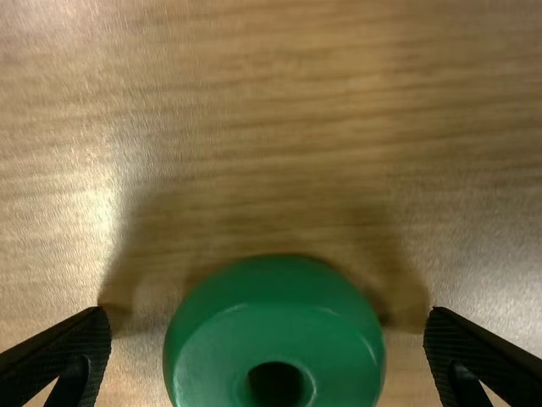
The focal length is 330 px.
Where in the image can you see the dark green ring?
(275, 340)

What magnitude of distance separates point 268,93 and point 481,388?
0.289 feet

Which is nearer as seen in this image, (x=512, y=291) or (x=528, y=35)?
(x=528, y=35)

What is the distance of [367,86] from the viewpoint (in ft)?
0.253

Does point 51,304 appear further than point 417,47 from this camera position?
Yes

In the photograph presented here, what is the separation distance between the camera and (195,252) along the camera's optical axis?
90mm

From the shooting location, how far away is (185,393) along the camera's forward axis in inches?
3.17

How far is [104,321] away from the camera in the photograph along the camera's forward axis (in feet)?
0.304

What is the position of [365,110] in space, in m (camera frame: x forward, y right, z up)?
(0.079, 0.024, 0.023)

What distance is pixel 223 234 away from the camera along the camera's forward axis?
8.9cm

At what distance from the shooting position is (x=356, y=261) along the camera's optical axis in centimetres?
9.1

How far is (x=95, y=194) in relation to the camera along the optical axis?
85 mm

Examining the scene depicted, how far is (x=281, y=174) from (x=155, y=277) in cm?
4.6

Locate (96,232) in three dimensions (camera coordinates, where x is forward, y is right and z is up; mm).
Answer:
(88, -46, -7)

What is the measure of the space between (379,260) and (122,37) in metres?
0.085

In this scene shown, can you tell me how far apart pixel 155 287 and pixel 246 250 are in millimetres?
28

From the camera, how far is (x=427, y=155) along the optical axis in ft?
0.270
